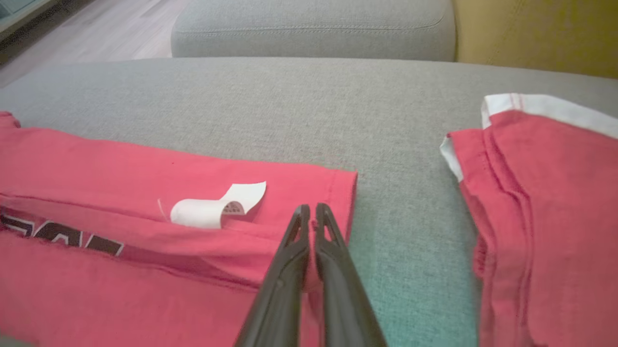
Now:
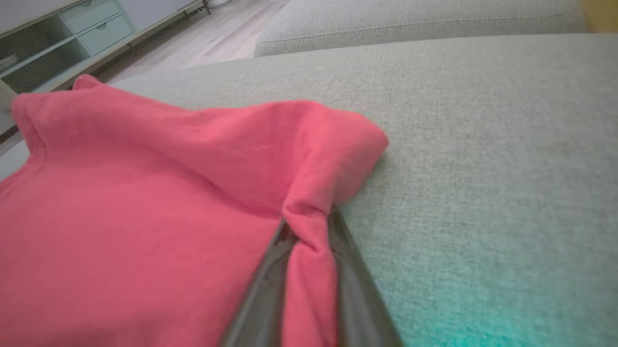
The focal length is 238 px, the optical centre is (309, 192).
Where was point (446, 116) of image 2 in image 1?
[233, 155]
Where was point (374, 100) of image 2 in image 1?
[201, 136]
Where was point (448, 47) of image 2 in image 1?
[281, 80]
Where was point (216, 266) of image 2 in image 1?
[63, 260]
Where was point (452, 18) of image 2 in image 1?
[336, 25]
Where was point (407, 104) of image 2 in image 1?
[218, 141]
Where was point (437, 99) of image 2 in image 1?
[237, 139]
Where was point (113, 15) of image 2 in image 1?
out of view
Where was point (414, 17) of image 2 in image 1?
[306, 21]
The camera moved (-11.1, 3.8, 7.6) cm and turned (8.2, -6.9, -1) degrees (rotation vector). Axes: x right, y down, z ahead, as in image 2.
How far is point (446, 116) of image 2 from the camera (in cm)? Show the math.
Same point in image 1: (233, 155)
Lens distortion: small
With the camera's turn undone = (233, 155) rotated by (-8.2, 6.9, 1) degrees = (265, 189)
Parallax in x = 265 - 446 = -181 px
Pixels from centre = 265 - 309 = -44 px
Depth = (focal length · move right - pixels from centre · move ahead) / parallax = (238 · (-11.1) - (-44) · 7.6) / (-181) = (-2641.8 - (-334.4)) / (-181) = -2307.4 / (-181) = 12.7 cm
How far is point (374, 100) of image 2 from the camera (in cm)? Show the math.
Same point in image 1: (201, 136)
Lens distortion: small
With the camera's turn undone = (201, 136) rotated by (-8.2, 6.9, 1) degrees = (237, 171)
Parallax in x = 237 - 374 = -137 px
Pixels from centre = 237 - 309 = -72 px
Depth = (focal length · move right - pixels from centre · move ahead) / parallax = (238 · (-11.1) - (-72) · 7.6) / (-137) = (-2641.8 - (-547.2)) / (-137) = -2094.6 / (-137) = 15.3 cm
